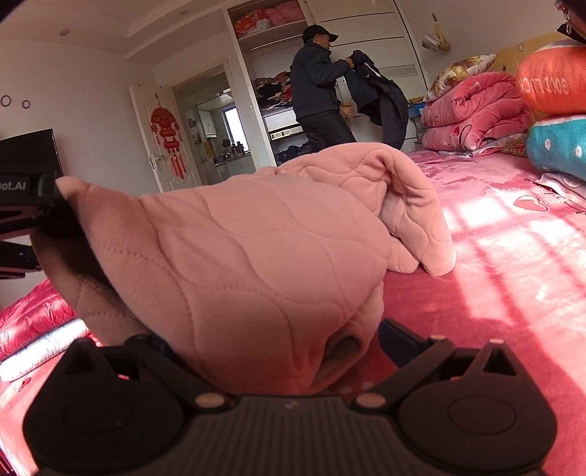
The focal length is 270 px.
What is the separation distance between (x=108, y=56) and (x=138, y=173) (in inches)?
52.41

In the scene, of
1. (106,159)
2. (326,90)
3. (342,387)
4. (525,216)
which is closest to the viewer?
(342,387)

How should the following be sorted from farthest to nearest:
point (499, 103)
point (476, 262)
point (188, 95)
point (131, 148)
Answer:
point (188, 95)
point (131, 148)
point (499, 103)
point (476, 262)

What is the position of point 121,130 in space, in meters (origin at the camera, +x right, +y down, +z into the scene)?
(-1.521, -1.123, 1.911)

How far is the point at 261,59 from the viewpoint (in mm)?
2256

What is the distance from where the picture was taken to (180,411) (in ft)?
0.160

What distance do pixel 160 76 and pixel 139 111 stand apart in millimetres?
820

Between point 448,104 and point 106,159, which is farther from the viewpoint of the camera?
point 106,159

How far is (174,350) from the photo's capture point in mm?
98

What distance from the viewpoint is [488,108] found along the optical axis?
0.757 m

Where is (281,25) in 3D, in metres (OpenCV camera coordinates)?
(-0.099, -2.125, 1.845)

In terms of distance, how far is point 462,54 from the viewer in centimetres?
114.8

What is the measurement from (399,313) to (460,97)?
1032 millimetres

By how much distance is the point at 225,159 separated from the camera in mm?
3699

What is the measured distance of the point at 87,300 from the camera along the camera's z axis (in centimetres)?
10.1

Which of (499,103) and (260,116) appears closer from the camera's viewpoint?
(499,103)

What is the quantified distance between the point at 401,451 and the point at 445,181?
2.318 ft

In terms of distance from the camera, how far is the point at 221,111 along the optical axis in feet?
11.526

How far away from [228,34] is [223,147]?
1784mm

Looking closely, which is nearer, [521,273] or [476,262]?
[521,273]

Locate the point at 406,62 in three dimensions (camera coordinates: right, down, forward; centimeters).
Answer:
(101.7, -172.4, 181.8)

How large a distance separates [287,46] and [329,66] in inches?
47.69

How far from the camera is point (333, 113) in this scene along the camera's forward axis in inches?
62.26
